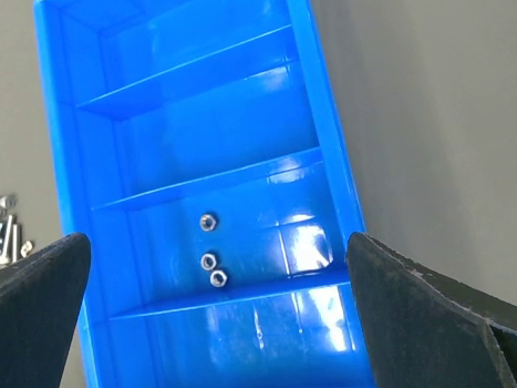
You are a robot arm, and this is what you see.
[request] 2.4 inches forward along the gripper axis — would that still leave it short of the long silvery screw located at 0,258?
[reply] Yes.
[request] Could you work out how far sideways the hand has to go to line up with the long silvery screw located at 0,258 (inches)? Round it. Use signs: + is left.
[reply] 9
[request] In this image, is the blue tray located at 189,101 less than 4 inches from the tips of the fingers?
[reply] No.
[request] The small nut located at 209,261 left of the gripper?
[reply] Yes.
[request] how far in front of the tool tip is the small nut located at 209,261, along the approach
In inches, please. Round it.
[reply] 4
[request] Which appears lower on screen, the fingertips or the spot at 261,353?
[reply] The spot at 261,353.
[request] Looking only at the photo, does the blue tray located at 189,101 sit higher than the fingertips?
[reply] Yes.
